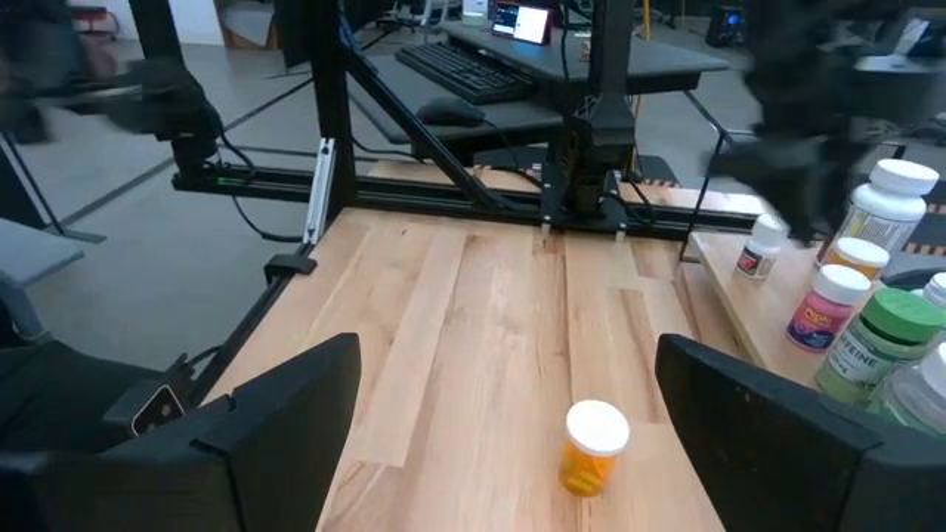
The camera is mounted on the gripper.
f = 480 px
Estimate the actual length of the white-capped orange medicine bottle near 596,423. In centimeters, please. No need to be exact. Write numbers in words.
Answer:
eight centimetres
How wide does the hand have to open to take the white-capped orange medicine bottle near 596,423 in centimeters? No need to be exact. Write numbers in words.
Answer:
four centimetres
